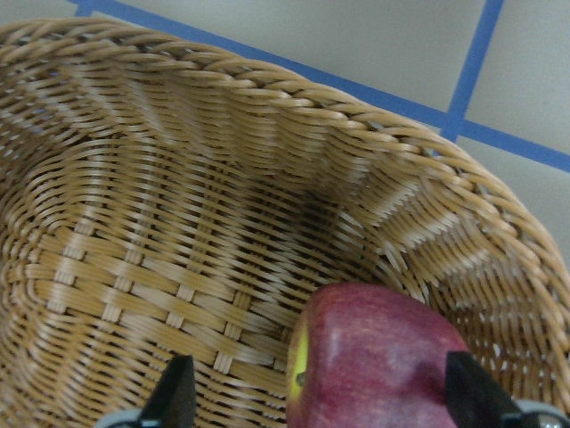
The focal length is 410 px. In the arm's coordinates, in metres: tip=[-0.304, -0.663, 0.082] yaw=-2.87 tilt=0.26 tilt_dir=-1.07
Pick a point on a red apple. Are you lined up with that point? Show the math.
Red apple: at (369, 347)
Spot straight below the gripper: (317, 363)
Offset right in the picture: about 0.020 m
Offset up in the picture: about 0.007 m
Picture right, in the arm's axes = (cos(yaw), sin(yaw)) = (cos(-2.87), sin(-2.87)) = (-0.963, -0.268)
Picture up, in the arm's axes = (-sin(yaw), cos(yaw)) = (0.268, -0.963)
Move = offset right * picture right + offset up * picture up = 0.020 * (-0.963, -0.268) + 0.007 * (0.268, -0.963) = (-0.017, -0.012) m
Goal = tip + move = (-0.304, -0.663) + (-0.017, -0.012) = (-0.321, -0.675) m
Length of the move = sqrt((-0.017)^2 + (-0.012)^2) = 0.021 m
Lined up (within 0.02 m)? 0.021 >= 0.02, so no
